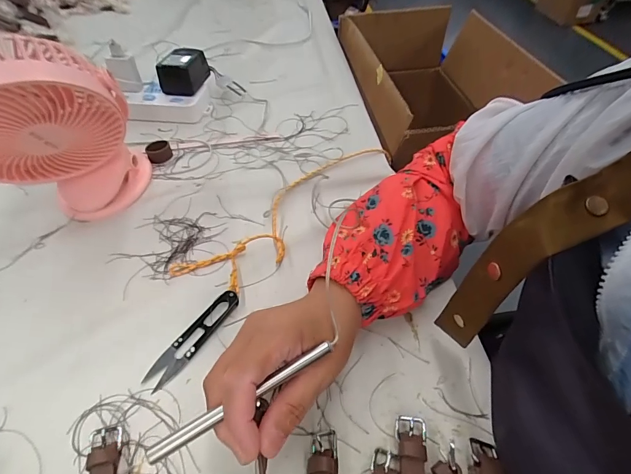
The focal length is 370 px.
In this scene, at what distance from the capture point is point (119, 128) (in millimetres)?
363

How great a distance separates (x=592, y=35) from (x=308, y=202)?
2656 mm

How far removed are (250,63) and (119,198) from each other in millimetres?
372

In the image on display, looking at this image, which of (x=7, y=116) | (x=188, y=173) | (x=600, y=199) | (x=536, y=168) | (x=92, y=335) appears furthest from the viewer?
(x=188, y=173)

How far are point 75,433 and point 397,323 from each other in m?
0.274

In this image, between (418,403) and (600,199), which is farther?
(418,403)

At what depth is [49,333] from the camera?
0.331 meters

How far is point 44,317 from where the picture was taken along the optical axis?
34.1 cm

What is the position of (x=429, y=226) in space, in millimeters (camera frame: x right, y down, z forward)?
(102, -10, 328)

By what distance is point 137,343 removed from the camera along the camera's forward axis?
1.077ft

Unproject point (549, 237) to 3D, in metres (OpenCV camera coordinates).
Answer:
(0.123, 0.000, 0.193)

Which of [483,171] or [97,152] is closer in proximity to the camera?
[483,171]

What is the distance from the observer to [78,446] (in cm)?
27.5

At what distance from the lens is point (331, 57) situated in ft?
2.191

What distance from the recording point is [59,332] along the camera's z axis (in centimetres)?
33.3

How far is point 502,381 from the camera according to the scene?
26.9 cm

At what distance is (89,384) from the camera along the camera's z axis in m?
0.305

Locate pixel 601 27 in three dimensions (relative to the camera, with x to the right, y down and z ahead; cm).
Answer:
(168.0, -122.9, 216.0)

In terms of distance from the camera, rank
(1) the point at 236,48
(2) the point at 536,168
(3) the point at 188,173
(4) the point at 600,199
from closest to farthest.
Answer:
(4) the point at 600,199 < (2) the point at 536,168 < (3) the point at 188,173 < (1) the point at 236,48

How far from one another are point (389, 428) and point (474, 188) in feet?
0.684

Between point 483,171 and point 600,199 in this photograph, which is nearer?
point 600,199

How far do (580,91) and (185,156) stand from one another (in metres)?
0.421

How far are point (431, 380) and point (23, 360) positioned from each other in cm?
34.6
